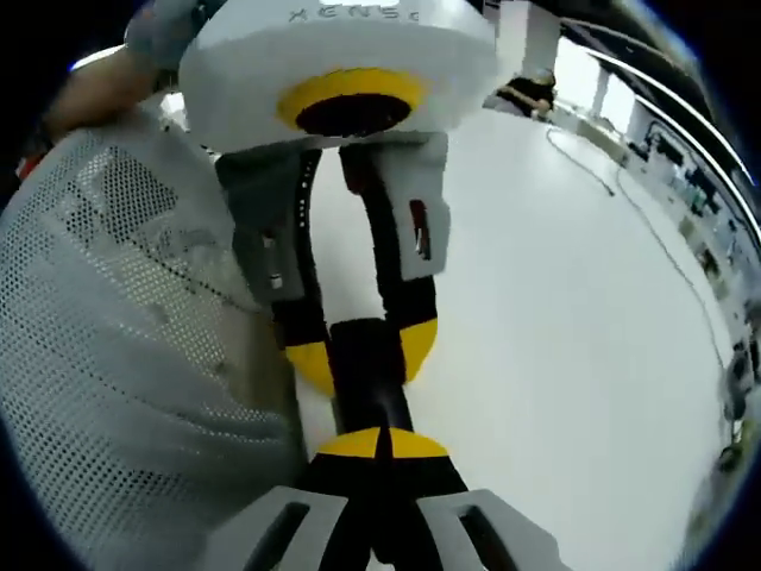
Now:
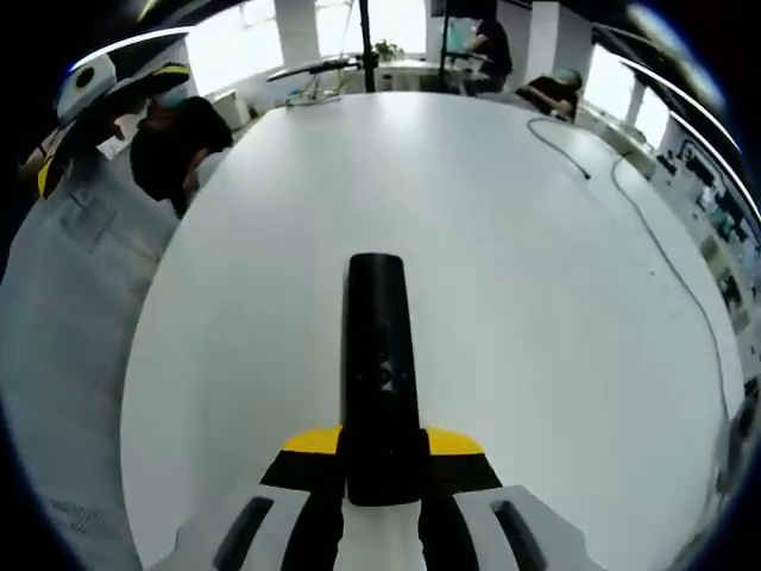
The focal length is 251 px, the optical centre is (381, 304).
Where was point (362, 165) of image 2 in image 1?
[483, 185]
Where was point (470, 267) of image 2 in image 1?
[596, 278]
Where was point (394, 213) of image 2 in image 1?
[541, 236]
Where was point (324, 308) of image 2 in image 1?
[548, 318]
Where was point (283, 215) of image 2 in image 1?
[455, 231]
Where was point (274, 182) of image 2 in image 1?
hidden
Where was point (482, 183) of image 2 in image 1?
[567, 209]
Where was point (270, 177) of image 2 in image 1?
hidden
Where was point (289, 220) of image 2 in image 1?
[466, 237]
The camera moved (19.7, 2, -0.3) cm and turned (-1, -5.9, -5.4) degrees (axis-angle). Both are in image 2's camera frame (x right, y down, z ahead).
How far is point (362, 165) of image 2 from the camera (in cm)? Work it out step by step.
Match in image 1: (483, 185)
Lens distortion: too large to triangulate
Depth ≈ 26.5 cm
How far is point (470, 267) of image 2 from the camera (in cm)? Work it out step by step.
Match in image 1: (596, 278)
Lens distortion: too large to triangulate
Depth ≈ 18.1 cm
